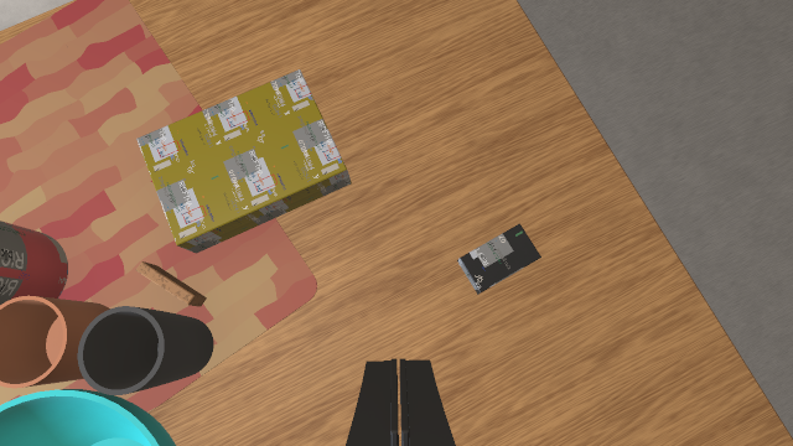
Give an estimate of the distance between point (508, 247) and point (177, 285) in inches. 10.3
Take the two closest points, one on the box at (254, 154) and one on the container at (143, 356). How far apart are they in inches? 2.0
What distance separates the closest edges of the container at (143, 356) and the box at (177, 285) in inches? 0.3
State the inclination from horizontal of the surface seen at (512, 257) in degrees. 0
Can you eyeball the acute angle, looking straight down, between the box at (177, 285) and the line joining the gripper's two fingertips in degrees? 33
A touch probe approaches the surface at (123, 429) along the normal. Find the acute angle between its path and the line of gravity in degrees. 45
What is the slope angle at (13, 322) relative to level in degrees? 90
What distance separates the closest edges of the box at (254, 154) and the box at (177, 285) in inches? 1.0
